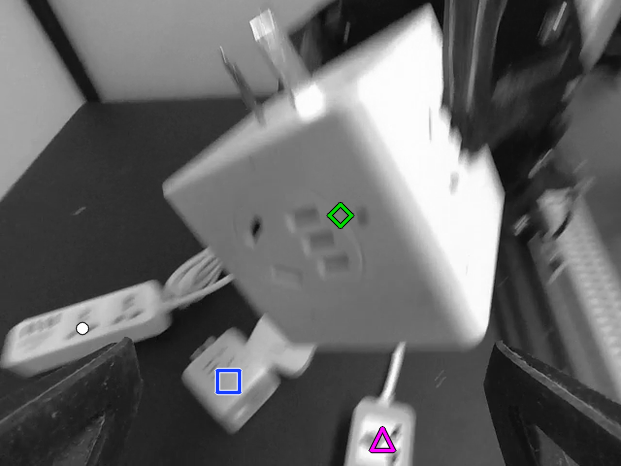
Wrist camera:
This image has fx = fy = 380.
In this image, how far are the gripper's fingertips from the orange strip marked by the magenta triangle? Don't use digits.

two hundred fifty-nine millimetres

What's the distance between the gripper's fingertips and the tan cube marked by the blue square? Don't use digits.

two hundred fifty-seven millimetres

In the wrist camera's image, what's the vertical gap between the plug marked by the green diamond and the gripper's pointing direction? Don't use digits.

forty-four millimetres up

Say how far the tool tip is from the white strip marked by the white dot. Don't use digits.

three hundred eighty-nine millimetres

